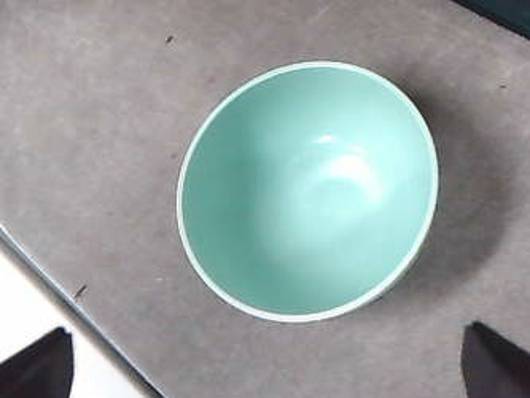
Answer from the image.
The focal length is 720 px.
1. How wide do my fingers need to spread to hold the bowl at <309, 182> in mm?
Maybe 117 millimeters.
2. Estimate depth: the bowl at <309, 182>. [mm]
Estimated at 369 millimeters.
